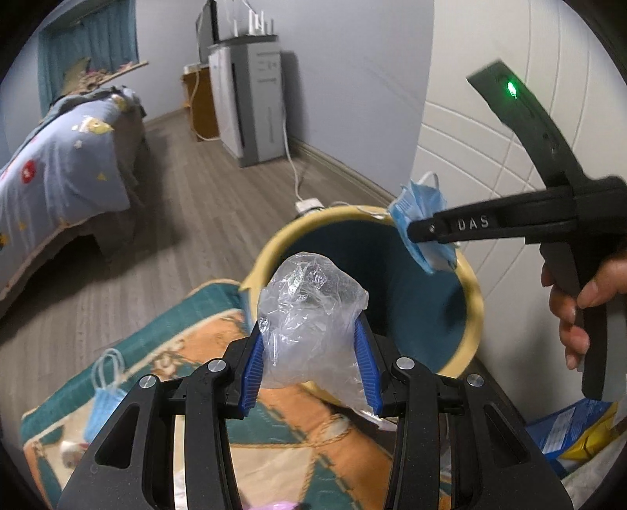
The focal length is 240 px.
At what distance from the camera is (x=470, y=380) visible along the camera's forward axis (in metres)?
0.06

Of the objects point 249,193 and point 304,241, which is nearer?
point 304,241

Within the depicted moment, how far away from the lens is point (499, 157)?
0.25m

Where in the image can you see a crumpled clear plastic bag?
(309, 314)

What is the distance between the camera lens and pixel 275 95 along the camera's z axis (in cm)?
85.0

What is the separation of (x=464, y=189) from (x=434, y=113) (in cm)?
13.8

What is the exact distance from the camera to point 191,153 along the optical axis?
3.935 feet

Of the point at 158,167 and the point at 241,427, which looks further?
the point at 158,167

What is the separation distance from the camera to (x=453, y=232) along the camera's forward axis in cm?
12.1

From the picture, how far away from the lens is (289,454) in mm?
149

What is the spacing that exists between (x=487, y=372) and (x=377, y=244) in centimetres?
40.2

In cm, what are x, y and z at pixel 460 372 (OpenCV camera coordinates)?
(13.1, 10.1, 16.9)

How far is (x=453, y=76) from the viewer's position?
24.5cm

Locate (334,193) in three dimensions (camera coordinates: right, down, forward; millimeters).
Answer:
(72, -230, 834)

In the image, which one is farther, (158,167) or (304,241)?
(158,167)

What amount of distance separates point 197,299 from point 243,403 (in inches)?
8.59

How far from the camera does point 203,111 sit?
1.21 meters

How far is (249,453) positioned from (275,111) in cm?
110.7
